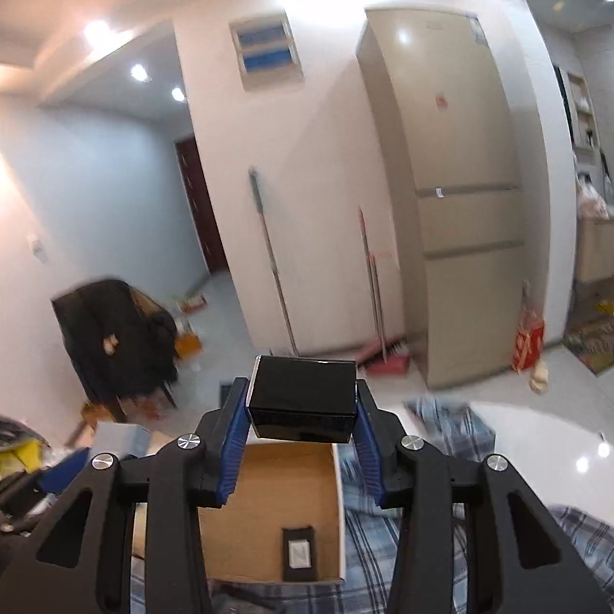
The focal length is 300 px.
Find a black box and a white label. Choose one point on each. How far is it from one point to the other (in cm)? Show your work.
Black box: at (303, 403), depth ≈ 10.6 cm
White label: at (298, 554), depth ≈ 22.1 cm
Offset in the image plane ≈ 21.0 cm
Depth offset = 22.1 - 10.6 = 11.5 cm
Total distance = √(offset in the image plane² + depth offset²) = √(21.0² + 11.5²) = 23.9 cm
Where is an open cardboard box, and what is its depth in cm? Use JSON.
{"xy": [259, 499], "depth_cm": 30.6}
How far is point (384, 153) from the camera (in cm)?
125.8
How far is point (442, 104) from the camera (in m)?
0.80
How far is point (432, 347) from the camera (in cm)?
123.7
